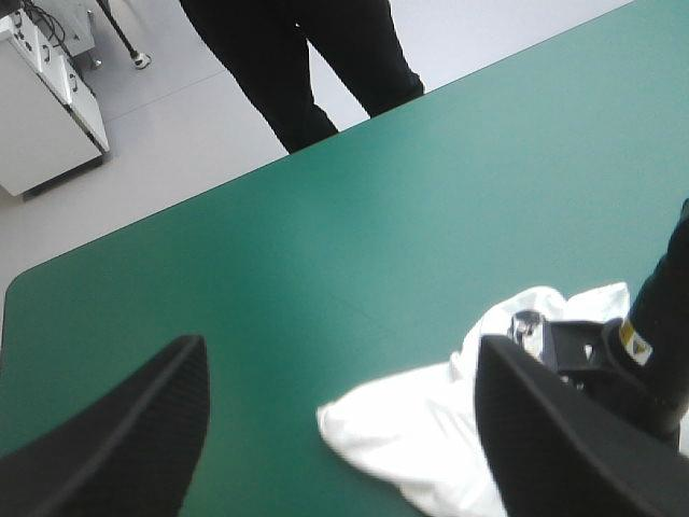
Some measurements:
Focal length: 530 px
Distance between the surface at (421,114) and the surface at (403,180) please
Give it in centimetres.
12.1 centimetres.
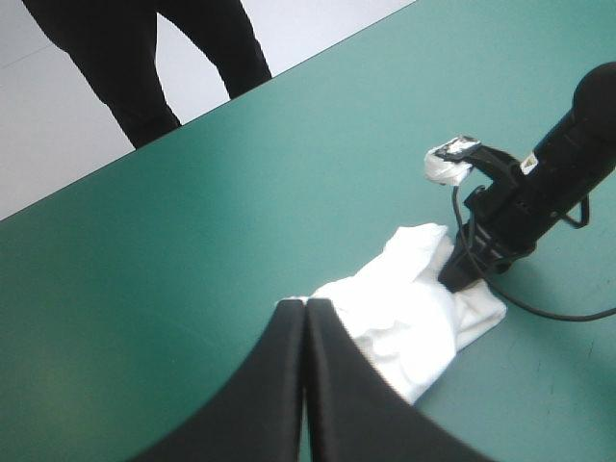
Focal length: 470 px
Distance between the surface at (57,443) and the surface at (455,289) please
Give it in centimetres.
42.5 centimetres.
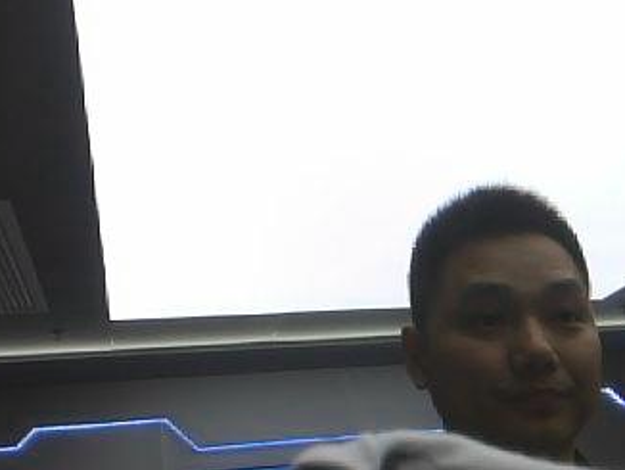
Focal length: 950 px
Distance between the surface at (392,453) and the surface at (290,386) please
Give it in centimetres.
405.0 centimetres.
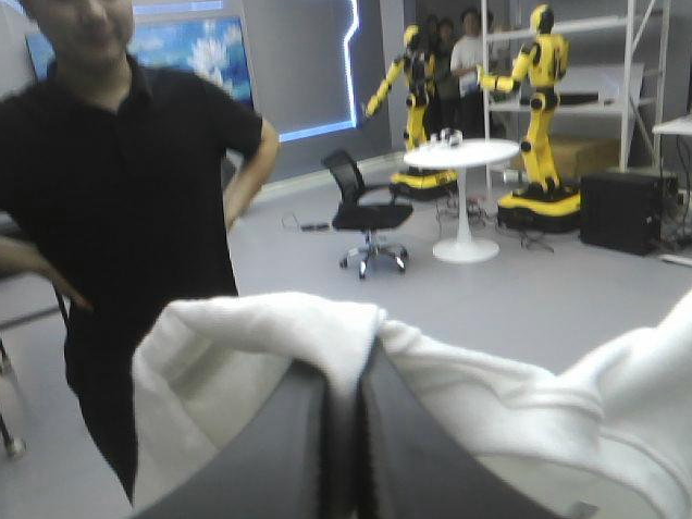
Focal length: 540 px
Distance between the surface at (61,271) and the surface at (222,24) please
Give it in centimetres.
378.1 centimetres.
